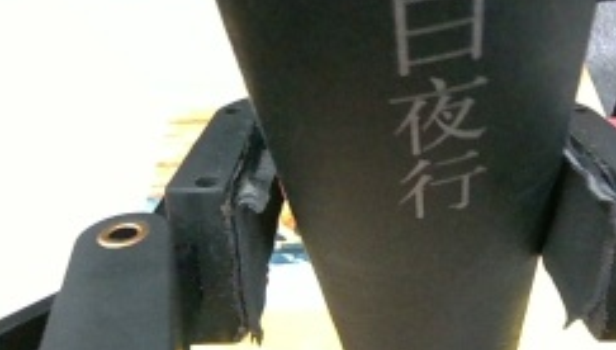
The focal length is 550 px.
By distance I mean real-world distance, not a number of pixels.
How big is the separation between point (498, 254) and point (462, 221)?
1.2 cm

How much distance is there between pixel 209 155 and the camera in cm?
9.0

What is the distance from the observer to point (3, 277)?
279mm

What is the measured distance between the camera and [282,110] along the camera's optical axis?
0.217 feet

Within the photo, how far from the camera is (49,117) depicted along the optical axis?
0.36 meters

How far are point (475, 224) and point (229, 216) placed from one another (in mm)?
35

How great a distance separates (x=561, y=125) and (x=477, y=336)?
0.04 m

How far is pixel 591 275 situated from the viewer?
80mm

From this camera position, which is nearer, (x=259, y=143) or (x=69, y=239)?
(x=259, y=143)

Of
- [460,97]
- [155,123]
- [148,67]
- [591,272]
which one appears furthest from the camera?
[148,67]

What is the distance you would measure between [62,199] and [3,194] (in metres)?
0.04

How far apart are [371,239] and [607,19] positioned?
64.64 inches

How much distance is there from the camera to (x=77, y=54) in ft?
1.32

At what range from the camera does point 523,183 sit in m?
0.07

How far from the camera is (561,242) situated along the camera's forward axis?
0.09 m

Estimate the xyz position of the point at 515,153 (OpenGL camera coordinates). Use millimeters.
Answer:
(27, 3, -69)

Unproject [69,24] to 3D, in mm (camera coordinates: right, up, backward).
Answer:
(-181, 116, -432)

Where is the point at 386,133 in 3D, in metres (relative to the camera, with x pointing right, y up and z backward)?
(0.009, 0.005, -0.063)

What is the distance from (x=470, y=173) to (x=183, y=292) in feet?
0.15

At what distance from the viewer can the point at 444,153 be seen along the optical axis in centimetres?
6.6

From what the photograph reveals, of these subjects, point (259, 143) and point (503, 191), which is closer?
point (503, 191)

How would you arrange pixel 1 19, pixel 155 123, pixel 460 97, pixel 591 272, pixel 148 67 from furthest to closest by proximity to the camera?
pixel 1 19
pixel 148 67
pixel 155 123
pixel 591 272
pixel 460 97
